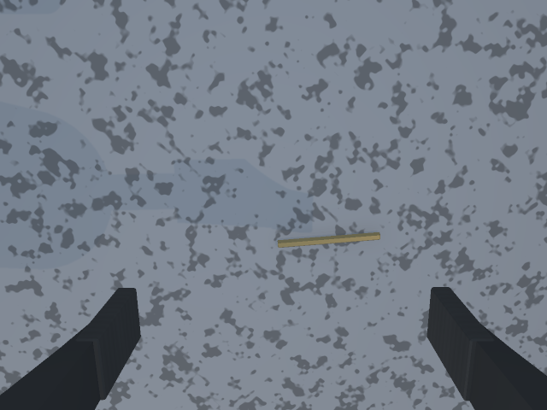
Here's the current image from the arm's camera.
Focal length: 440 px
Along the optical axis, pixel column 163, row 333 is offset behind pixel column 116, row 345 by 132 millimetres.
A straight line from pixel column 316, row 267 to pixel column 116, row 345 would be 144 millimetres long.
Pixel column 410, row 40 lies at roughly 225 millimetres from the camera.
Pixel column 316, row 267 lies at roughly 259 millimetres from the camera.
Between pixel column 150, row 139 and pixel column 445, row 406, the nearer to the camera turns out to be pixel column 150, row 139.
